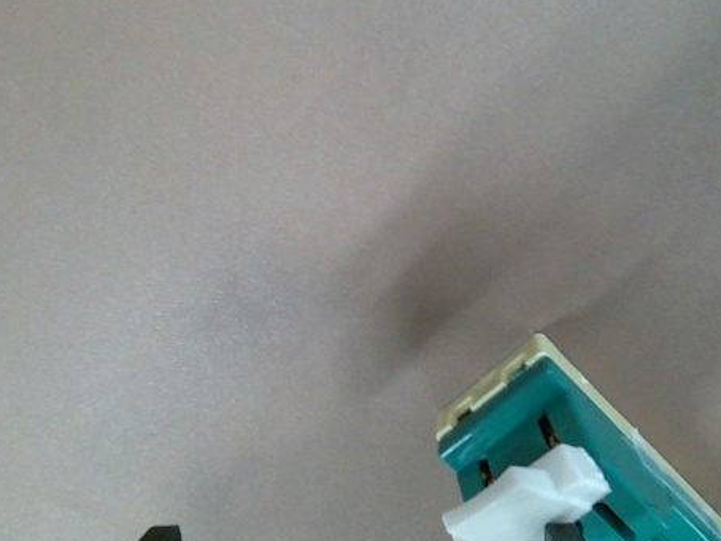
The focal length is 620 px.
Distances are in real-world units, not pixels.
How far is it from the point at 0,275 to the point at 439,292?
148 millimetres

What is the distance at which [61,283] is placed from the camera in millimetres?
212

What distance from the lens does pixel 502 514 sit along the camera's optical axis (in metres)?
0.14

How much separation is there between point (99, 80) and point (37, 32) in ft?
0.07

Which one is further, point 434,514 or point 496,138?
point 434,514

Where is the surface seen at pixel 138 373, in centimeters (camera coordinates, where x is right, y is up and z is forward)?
(-7.7, -3.6, 21.7)

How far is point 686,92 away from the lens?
0.528 ft

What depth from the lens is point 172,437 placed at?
222 mm

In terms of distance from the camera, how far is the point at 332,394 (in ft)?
0.67

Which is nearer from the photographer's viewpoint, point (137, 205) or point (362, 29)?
point (362, 29)

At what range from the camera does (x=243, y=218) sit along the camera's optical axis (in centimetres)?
19.4

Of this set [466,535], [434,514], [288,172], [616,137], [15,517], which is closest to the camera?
[466,535]

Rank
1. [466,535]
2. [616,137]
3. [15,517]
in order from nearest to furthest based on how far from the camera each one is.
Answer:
[466,535]
[616,137]
[15,517]

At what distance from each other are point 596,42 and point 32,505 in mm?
257

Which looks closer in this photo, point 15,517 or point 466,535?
point 466,535

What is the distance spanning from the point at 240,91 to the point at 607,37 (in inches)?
4.03

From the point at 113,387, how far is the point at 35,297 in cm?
4.0

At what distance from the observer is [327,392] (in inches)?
8.06

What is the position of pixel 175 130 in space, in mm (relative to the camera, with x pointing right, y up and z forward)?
(-55, 42, 190)

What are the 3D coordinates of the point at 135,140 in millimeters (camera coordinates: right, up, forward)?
(-68, 39, 194)

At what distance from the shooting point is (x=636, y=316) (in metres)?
0.18

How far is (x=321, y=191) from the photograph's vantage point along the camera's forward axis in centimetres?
18.7

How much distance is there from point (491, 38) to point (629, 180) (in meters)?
0.06
